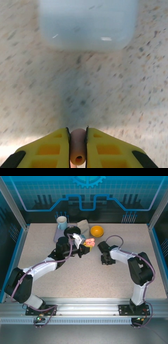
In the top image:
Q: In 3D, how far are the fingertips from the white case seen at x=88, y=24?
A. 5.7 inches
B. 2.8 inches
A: B.
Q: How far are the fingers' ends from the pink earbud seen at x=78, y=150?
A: 0.5 inches
